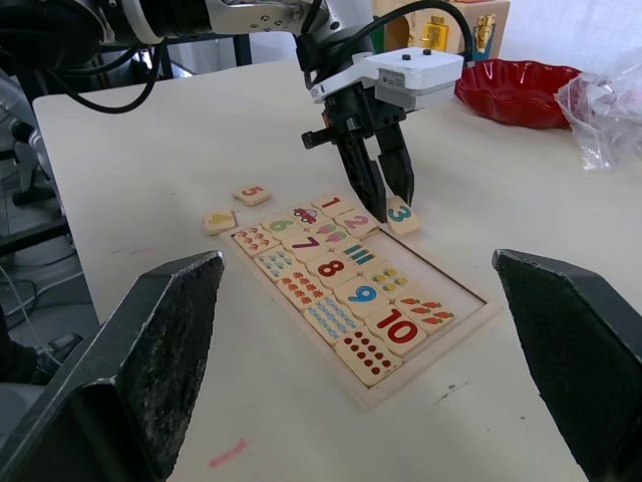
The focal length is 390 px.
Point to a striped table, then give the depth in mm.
I don't see any striped table in this image.
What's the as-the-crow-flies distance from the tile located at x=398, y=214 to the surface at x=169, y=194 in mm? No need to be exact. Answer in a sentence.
I'd say 238 mm.
